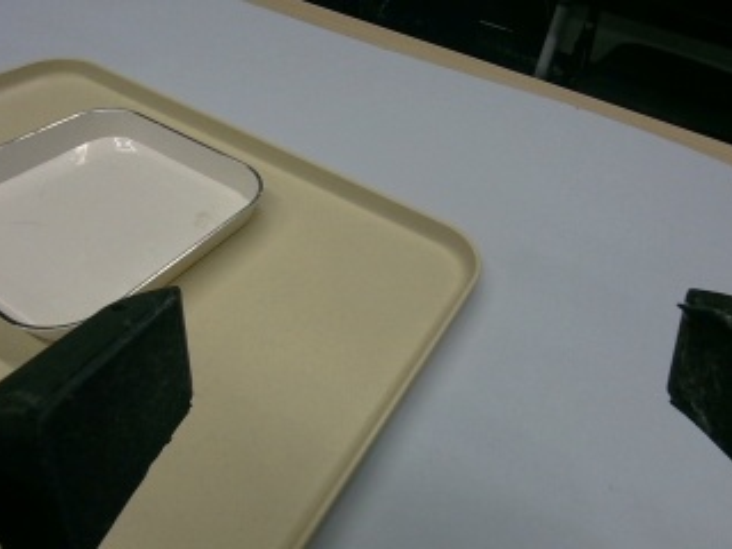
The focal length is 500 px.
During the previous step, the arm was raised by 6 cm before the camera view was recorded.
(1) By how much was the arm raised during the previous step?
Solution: The arm was raised by 6 cm.
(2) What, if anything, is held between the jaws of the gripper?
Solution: Nothing
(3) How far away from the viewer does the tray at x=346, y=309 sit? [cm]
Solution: 26.1
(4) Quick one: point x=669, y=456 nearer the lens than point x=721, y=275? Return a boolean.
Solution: true
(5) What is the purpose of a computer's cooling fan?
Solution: A cooling fan moves air through the computer to carry heat away from its components.
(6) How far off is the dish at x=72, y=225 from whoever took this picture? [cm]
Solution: 28.6
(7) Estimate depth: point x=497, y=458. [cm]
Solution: 21.3
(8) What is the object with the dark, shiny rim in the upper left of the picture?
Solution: A shallow white dish
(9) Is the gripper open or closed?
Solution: Open
